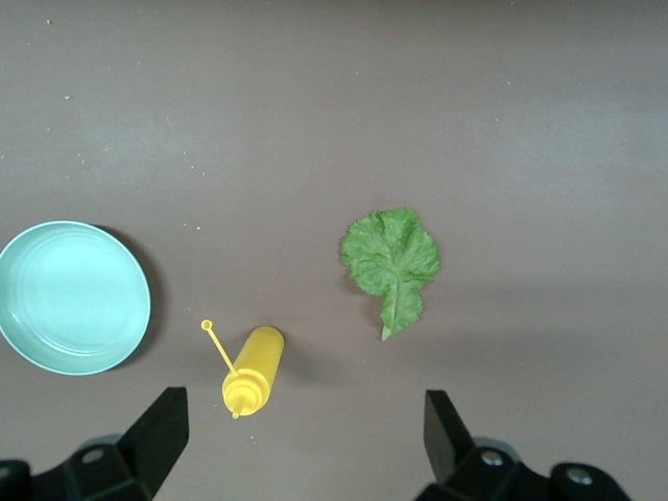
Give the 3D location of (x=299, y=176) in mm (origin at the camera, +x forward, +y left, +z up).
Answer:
(508, 47, 95)

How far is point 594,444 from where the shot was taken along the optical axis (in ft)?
1.834

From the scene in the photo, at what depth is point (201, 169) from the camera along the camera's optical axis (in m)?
0.506

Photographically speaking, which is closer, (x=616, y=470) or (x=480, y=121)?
(x=480, y=121)

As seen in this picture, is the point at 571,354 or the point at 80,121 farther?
the point at 571,354

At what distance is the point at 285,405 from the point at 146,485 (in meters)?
0.455

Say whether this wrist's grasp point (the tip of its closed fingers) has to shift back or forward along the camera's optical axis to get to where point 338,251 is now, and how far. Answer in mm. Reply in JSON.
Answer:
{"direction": "forward", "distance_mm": 358}

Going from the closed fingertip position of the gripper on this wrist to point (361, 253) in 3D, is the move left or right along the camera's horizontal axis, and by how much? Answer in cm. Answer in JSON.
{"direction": "right", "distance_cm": 4.3}

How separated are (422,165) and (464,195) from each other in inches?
2.65

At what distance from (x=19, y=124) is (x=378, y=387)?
0.569 meters

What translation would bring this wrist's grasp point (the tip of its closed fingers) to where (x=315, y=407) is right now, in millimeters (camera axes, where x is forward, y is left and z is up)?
(386, 18, -152)

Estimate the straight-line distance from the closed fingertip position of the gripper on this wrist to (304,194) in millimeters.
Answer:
373

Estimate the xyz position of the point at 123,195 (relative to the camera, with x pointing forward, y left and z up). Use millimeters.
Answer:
(510, 271, 72)

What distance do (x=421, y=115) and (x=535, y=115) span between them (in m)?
0.144

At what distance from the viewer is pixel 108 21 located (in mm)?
483

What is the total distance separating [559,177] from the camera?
511 mm

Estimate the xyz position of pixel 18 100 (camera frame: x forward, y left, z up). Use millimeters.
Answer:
(494, 393, 187)

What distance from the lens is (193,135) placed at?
1.643 feet

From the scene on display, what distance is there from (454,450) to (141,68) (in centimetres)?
54.3

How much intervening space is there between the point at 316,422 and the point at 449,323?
22.6 cm

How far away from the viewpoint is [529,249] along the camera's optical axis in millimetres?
523

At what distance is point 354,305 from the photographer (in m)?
0.532

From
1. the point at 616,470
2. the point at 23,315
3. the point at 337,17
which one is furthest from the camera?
the point at 616,470

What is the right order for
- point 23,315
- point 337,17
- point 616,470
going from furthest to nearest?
point 616,470 > point 23,315 > point 337,17

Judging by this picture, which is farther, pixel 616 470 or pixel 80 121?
pixel 616 470

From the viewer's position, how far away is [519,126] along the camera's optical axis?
50.2cm

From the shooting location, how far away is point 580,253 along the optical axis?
52.3 centimetres
